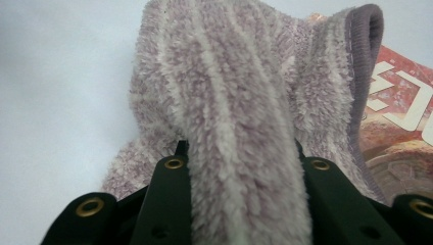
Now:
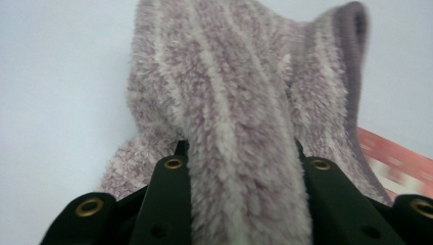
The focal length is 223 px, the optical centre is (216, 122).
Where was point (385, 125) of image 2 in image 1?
out of view
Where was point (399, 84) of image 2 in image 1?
out of view
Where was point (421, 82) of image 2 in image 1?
out of view
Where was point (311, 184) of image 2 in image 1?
on the gripper
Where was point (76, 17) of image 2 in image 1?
out of view
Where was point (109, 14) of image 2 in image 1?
out of view
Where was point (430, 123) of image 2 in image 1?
out of view
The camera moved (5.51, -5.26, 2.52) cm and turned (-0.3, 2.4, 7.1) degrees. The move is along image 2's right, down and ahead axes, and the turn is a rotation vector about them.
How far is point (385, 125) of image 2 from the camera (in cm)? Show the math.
Same point in image 1: out of view, so can't triangulate
Depth ≈ 13.1 cm
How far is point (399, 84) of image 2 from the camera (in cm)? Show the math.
Same point in image 1: out of view, so can't triangulate
Depth ≈ 14.4 cm
